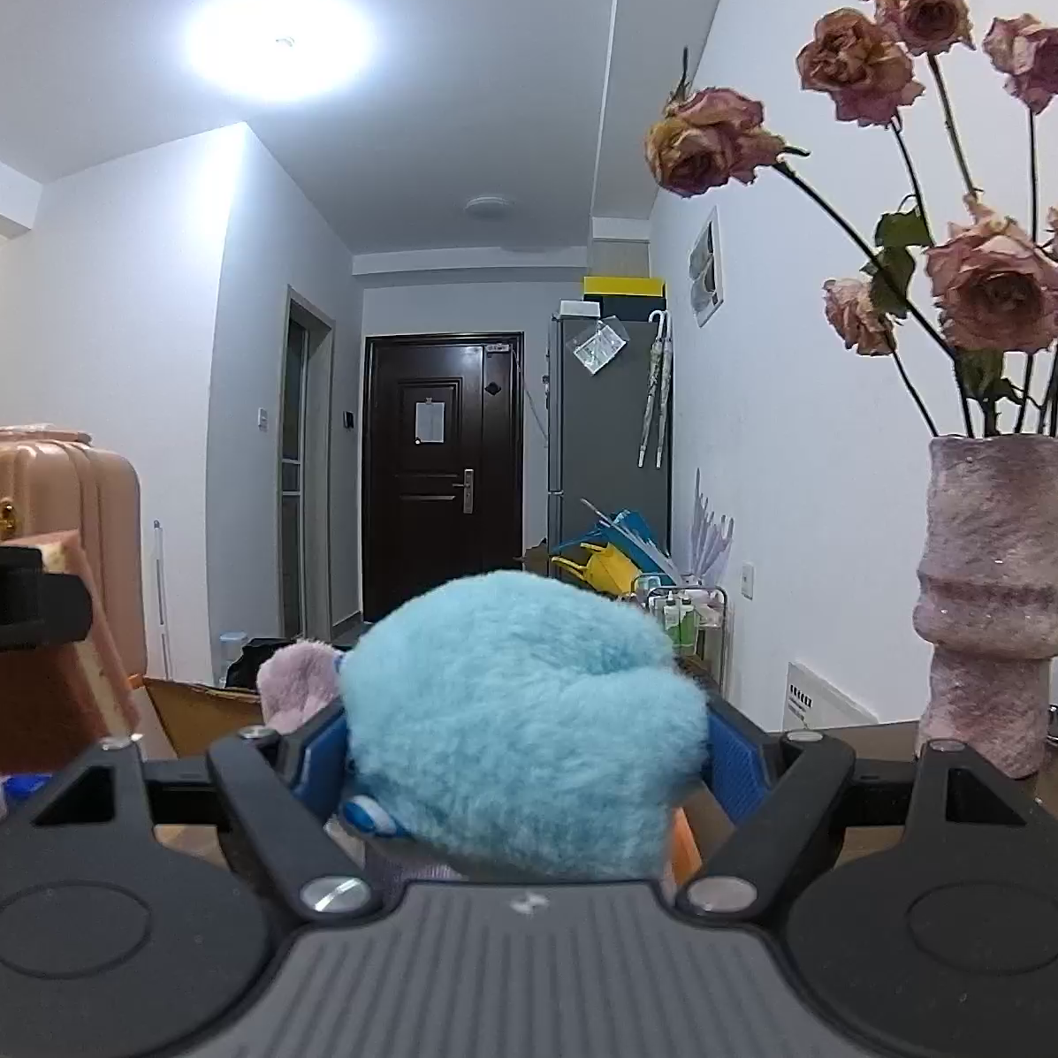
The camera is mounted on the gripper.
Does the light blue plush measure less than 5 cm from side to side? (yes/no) No
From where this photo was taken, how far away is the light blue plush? Roughly 11.0 cm
